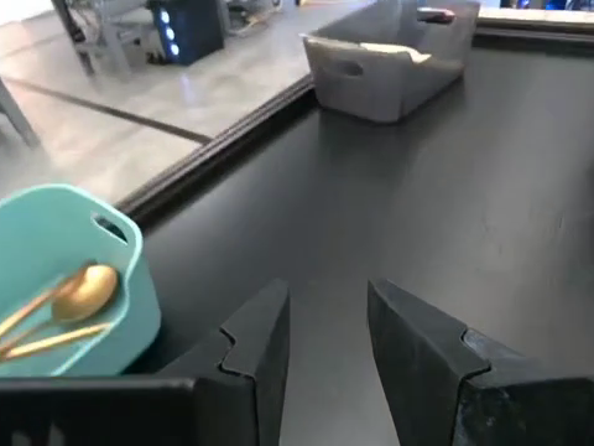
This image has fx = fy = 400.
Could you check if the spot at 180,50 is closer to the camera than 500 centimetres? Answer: Yes
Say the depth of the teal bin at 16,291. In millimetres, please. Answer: Around 311 millimetres.
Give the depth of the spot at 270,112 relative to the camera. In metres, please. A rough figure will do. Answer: Around 0.49 metres.
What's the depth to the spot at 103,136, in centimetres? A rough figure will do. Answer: It's about 246 centimetres away.
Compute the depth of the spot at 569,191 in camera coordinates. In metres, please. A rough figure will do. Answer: 0.34 metres, roughly.
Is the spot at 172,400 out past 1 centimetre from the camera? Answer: Yes
